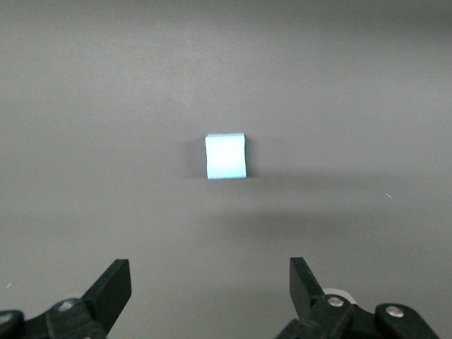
width of the blue block = 2.2 in
